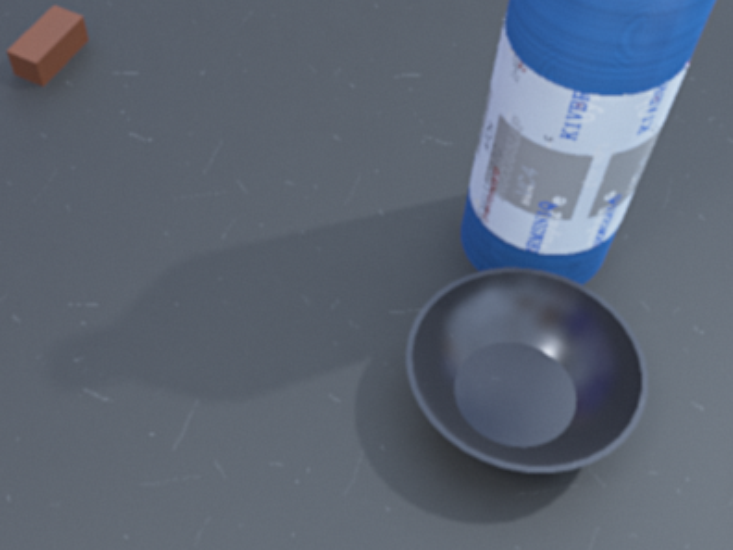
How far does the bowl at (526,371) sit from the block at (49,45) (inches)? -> Close to 15.4 inches.
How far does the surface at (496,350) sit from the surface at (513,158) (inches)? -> Close to 4.4 inches.
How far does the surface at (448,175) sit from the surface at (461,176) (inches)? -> Close to 0.3 inches.
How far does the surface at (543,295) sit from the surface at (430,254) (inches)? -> Close to 3.1 inches.
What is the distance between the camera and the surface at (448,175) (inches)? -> About 24.6 inches from the camera.
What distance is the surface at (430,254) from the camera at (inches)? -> About 23.1 inches from the camera.
